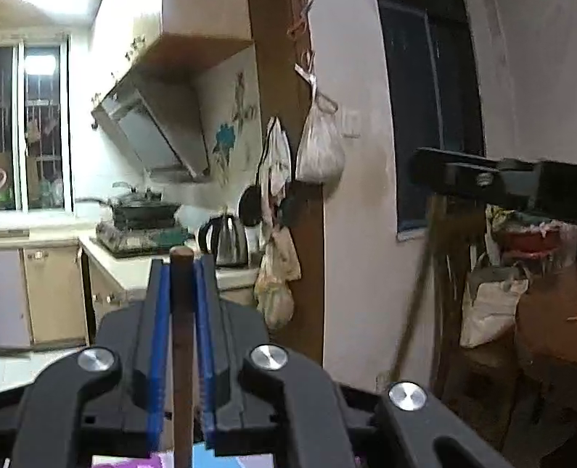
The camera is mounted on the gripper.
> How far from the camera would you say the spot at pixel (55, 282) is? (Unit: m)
2.51
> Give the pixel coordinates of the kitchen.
(36, 208)
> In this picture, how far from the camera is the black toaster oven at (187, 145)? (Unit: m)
Not in the image.
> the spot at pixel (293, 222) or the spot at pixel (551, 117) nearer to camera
spot at pixel (293, 222)
